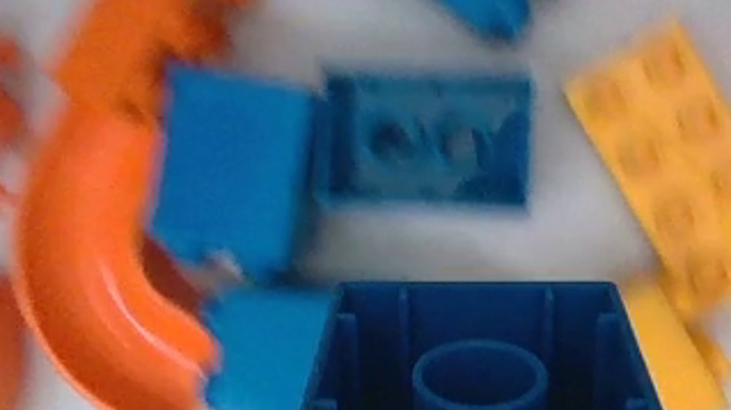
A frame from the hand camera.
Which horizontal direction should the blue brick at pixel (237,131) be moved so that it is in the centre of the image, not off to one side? Right.
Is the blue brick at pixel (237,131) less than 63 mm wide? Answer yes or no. Yes.
